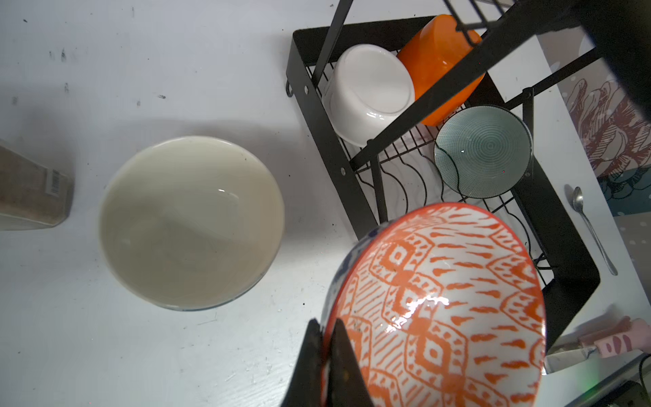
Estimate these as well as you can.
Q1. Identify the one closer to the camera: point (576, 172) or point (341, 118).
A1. point (341, 118)

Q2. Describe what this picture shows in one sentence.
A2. A gripper holds an orange-patterned bowl above a white surface, near a plain cream bowl and a black dish rack with cups and a small bowl in it.

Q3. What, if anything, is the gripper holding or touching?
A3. The gripper is holding a bowl with an orange and white patterned inside by its rim.

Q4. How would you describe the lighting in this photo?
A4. The scene is lit fairly evenly, with soft shadows and some shiny reflections on the bowls.

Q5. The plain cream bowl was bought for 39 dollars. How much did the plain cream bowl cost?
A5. 39 dollars

